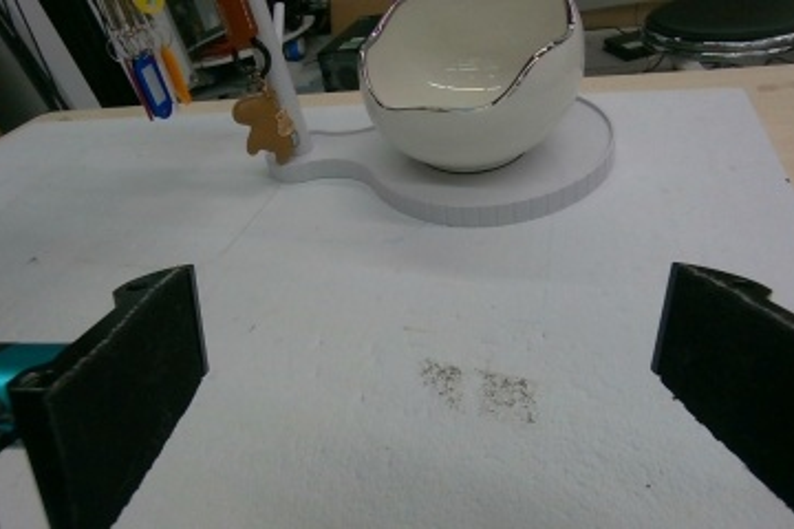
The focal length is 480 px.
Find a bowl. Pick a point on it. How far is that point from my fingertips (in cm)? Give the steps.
Where the fingertips would meet: pixel (414, 291), depth ≈ 11.2 cm
Bowl: pixel (473, 62), depth ≈ 33.5 cm
Forward = object depth − fingertip depth = 33.5 − 11.2 = 22.3 cm
Right of the fingertips ≈ 5.8 cm
Down from the fingertips ≈ -14.7 cm
Distance = √(forward² + right² + down²) = √(22.3² + 5.8² + (-14.7)²) = 27.3 cm
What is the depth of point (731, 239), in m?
0.24
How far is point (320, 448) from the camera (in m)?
0.20
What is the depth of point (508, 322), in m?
0.23
